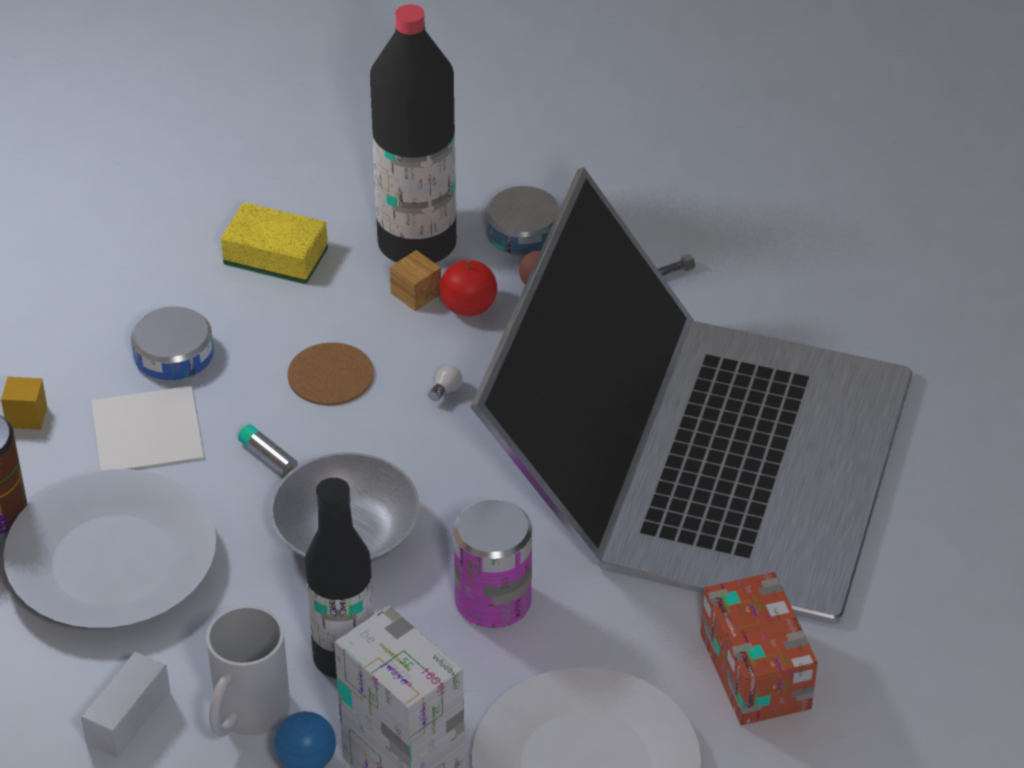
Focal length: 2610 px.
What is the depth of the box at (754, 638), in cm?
241.1
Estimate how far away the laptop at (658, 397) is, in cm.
266.8
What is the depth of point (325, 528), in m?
2.33
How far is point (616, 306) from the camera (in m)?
2.67
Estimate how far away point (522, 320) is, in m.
2.53
